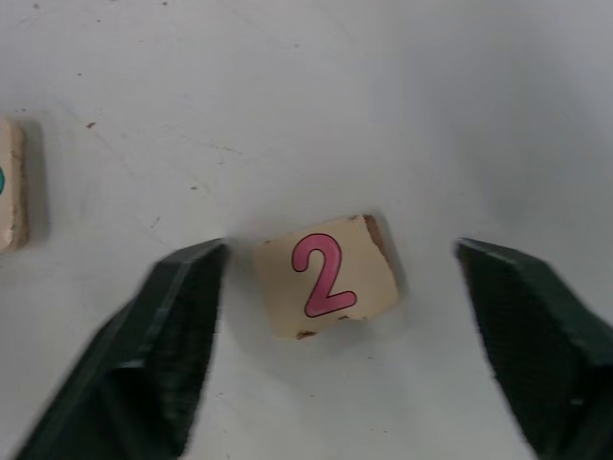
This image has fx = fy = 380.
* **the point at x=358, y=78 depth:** 11 cm
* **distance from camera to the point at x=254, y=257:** 10 cm
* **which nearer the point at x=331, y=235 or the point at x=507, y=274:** the point at x=507, y=274
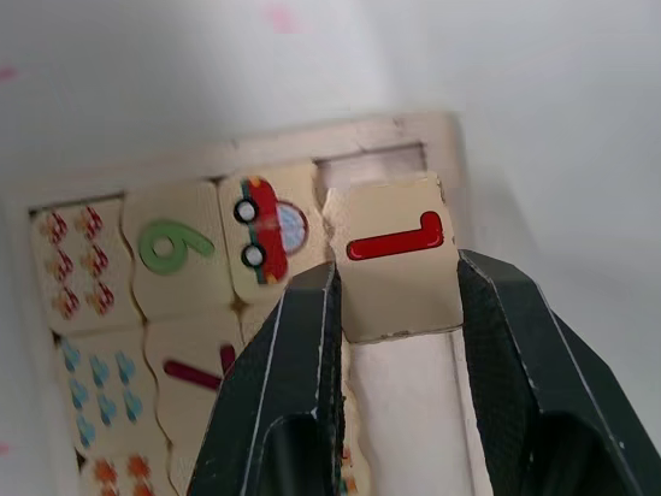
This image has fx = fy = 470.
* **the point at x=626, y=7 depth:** 12 cm
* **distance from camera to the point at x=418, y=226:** 10 cm
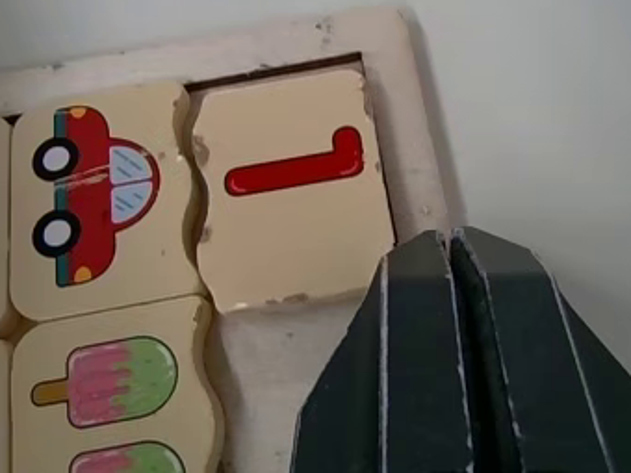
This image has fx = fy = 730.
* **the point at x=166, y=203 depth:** 11 cm
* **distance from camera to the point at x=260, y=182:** 11 cm
